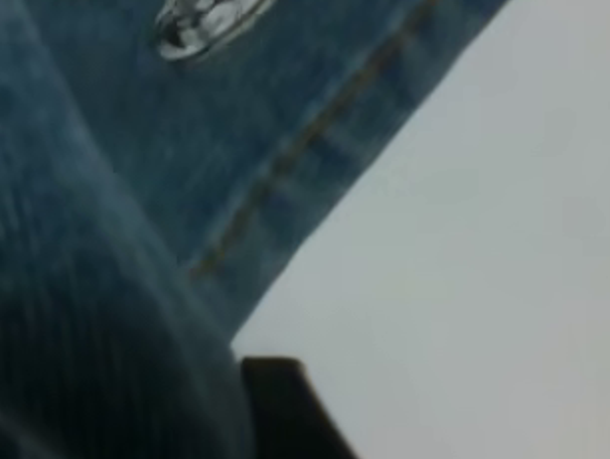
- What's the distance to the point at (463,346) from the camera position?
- Around 27.8 cm.
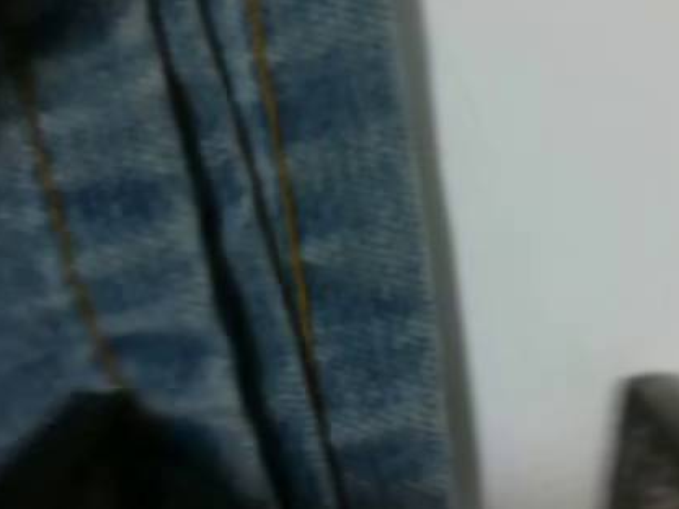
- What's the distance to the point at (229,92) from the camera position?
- Around 11.0 cm.
